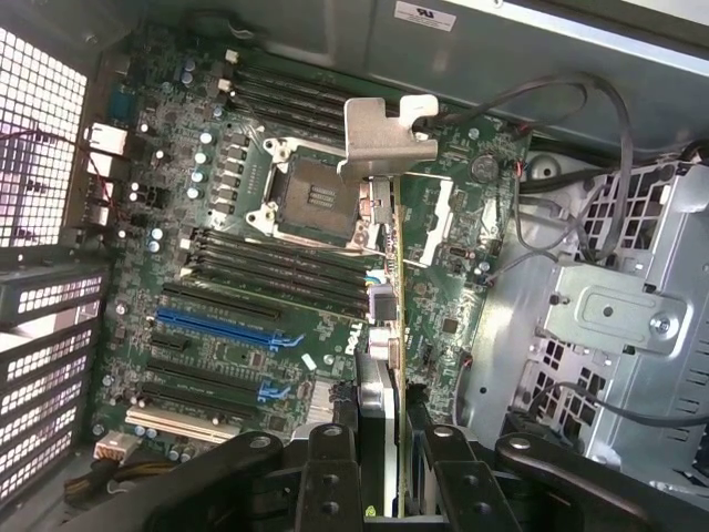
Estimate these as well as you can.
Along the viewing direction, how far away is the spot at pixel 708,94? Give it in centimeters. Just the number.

21.8

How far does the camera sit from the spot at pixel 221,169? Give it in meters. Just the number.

0.324

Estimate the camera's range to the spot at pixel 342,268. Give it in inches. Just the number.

13.1

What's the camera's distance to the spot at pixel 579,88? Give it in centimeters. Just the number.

23.9

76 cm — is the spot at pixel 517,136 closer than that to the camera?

Yep.

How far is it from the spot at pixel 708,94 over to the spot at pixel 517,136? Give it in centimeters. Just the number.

12.4

